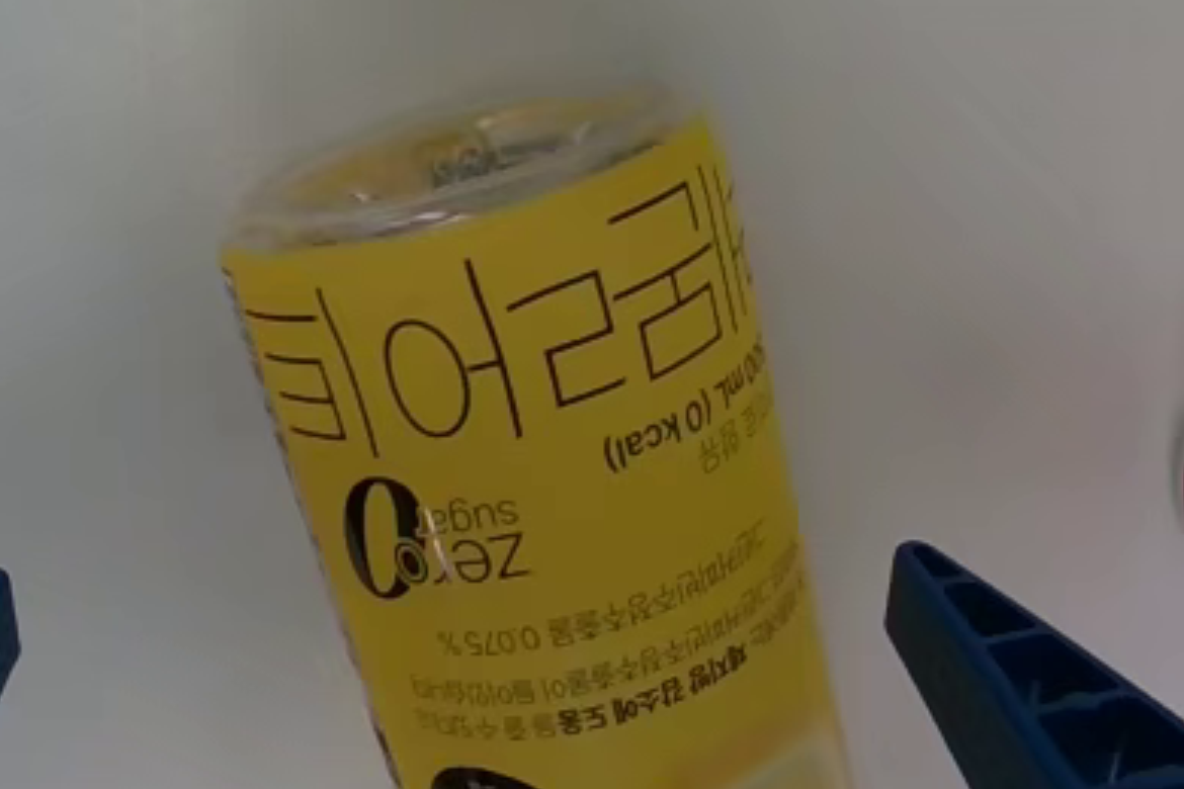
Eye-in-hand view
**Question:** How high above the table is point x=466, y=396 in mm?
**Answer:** 62 mm

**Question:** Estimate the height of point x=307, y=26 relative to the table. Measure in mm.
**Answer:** 0 mm

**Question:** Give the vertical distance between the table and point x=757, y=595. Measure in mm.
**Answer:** 60 mm

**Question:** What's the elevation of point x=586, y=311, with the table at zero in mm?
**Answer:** 64 mm

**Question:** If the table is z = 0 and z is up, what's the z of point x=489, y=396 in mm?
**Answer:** 63 mm

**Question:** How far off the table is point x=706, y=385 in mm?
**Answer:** 60 mm

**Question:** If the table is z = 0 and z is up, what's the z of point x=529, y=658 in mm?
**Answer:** 61 mm

